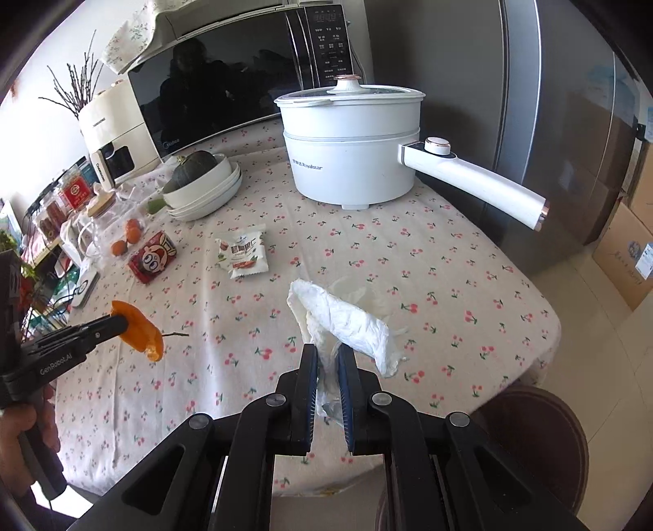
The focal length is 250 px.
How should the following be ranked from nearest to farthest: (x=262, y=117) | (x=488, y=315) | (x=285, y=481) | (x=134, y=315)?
(x=285, y=481)
(x=134, y=315)
(x=488, y=315)
(x=262, y=117)

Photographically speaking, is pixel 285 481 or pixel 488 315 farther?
pixel 488 315

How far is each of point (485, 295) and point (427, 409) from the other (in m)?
0.15

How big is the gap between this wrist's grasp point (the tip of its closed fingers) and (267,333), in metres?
0.14

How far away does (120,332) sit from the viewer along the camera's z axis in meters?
0.17

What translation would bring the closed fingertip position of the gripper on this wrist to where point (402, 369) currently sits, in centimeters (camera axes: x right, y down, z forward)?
(6.4, 3.6, 7.8)

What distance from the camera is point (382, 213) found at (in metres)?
0.36

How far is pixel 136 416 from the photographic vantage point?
0.667 feet

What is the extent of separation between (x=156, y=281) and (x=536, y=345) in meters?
0.53

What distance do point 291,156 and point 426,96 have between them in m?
0.38

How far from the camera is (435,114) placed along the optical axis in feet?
1.42

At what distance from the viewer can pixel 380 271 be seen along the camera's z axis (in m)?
0.29

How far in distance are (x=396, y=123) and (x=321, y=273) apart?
223 mm

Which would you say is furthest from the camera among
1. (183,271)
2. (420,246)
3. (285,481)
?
(183,271)

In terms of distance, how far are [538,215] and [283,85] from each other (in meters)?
0.50

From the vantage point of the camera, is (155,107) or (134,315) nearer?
(134,315)

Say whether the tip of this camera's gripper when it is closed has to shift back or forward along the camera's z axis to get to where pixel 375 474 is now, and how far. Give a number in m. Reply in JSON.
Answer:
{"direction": "forward", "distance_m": 0.037}

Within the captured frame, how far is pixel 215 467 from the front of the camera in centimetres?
5.6

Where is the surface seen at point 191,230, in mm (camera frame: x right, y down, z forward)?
(-256, -107, 414)

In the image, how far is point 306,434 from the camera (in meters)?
0.07

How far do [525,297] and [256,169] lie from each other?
22.54 inches

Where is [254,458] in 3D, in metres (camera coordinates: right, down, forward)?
(-0.018, 0.043, 0.050)

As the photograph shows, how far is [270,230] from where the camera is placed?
367 millimetres

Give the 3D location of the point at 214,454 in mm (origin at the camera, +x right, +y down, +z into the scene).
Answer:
(-35, 51, 58)

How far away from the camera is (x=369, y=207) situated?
380 mm

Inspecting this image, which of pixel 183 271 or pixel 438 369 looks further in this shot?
pixel 183 271

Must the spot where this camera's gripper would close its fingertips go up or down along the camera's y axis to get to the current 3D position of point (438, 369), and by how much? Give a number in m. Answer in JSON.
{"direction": "down", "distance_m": 0.037}
